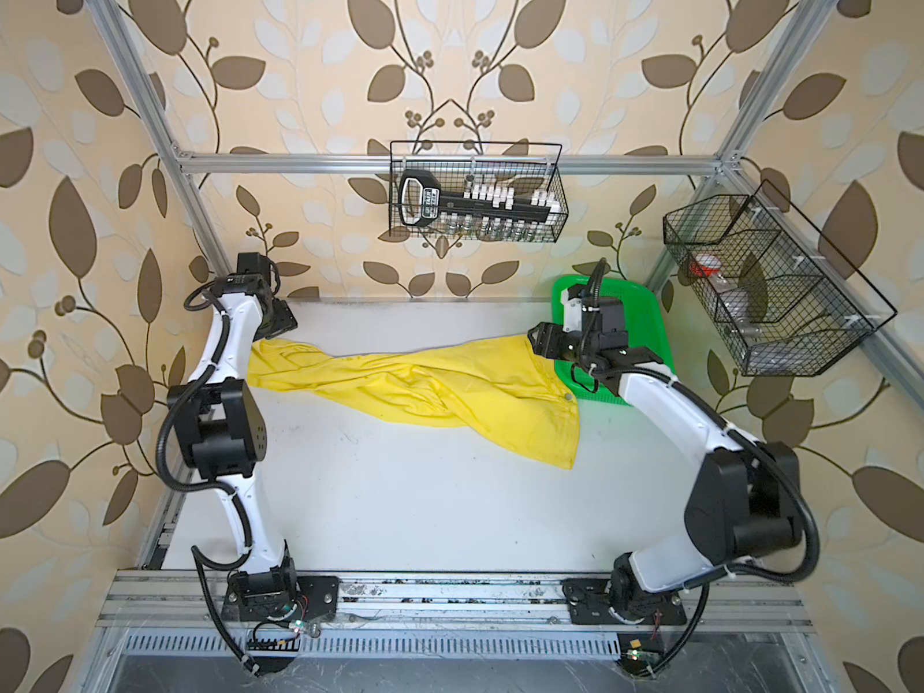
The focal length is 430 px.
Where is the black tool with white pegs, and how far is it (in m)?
(423, 200), 0.858 m
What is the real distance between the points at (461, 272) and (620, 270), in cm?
44.5
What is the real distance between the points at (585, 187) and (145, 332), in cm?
101.6
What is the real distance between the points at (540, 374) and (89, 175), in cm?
97.6
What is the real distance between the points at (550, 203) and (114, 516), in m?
1.01
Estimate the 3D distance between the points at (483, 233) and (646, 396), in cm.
47.9
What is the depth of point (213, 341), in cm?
58.5
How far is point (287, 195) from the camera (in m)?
1.01
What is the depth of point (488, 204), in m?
0.85
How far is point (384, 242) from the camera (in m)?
1.11
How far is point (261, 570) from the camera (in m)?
0.64
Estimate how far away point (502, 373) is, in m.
1.04
